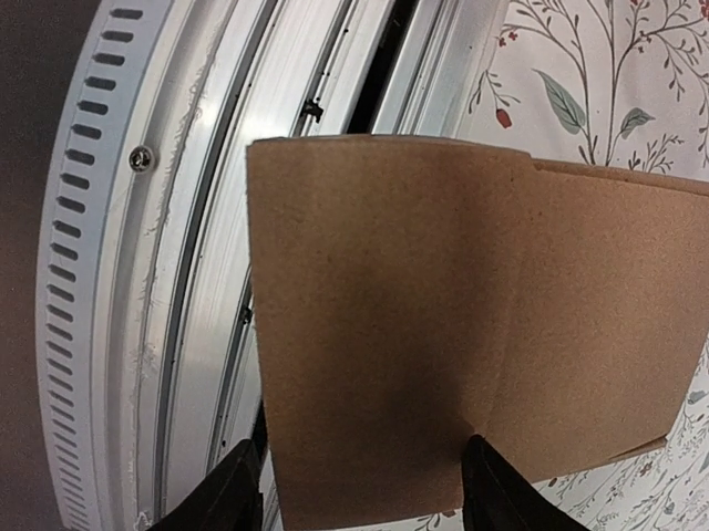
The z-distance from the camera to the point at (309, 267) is 2.8 inches.
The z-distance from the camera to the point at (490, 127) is 5.6 inches.
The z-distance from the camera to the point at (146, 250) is 5.6 inches.
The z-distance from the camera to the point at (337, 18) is 5.0 inches.
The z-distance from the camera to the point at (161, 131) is 5.2 inches.
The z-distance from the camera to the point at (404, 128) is 5.6 inches.
